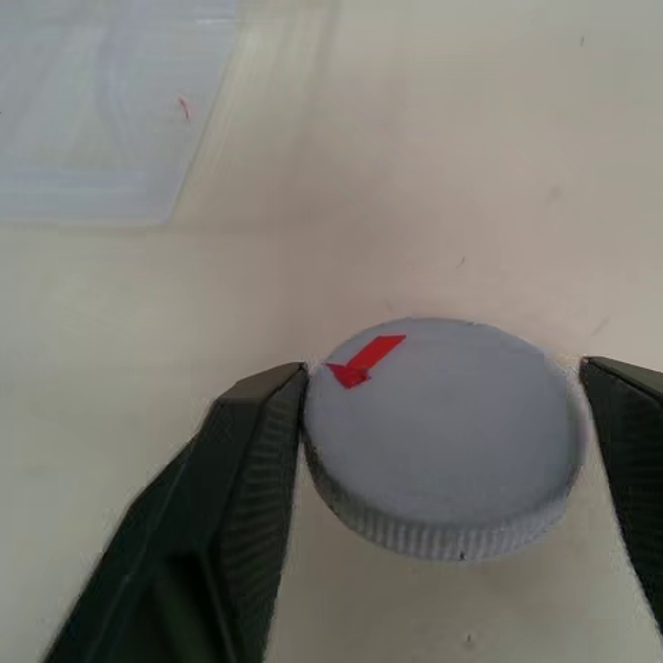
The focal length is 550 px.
The span of the grey lid from edge to edge is 4.5 cm.
